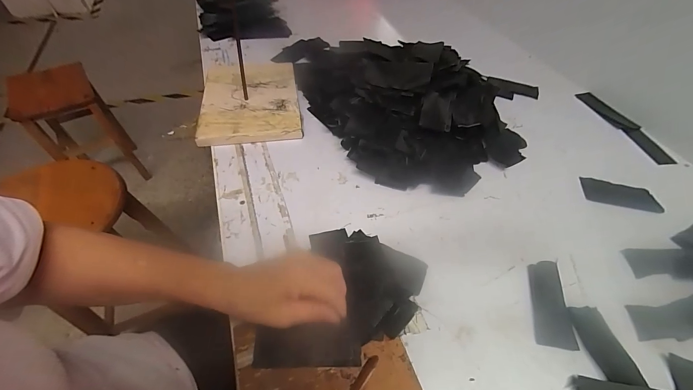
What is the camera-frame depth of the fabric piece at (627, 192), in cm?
51.5
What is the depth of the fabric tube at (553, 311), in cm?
38.0
